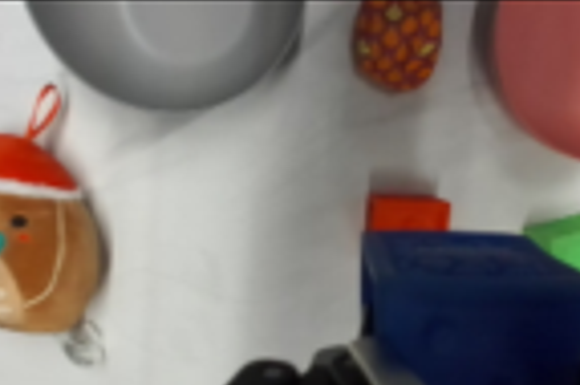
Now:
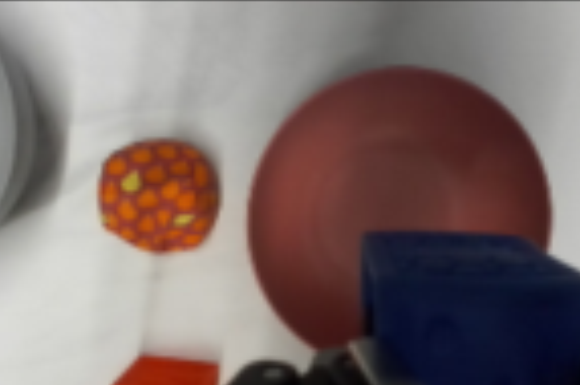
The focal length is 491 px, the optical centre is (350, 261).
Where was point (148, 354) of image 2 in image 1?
[375, 192]
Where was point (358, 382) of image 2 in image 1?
on the gripper
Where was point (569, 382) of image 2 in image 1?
on the gripper
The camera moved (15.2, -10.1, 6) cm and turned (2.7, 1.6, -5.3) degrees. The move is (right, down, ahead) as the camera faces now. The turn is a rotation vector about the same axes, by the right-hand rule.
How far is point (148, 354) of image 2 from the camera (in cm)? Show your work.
In image 1: (375, 192)
Lens distortion: small
Without the rotation = (375, 192) rotated by (-2.7, -1.6, 5.3) degrees = (366, 217)
Disparity in x = 366 − 148 = 218 px
Pixels from centre = 366 − 350 = 16 px
Depth = (focal length × move right − pixels from centre × move ahead) ÷ disparity = (491 × 15.2 − 16 × 6) ÷ 218 = (7463.2 − 96) ÷ 218 = 7367.2 ÷ 218 = 33.8 cm
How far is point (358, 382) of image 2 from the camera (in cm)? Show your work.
In image 1: it moves with the camera, so can't triangulate
Depth by eye ≈ 10.4 cm
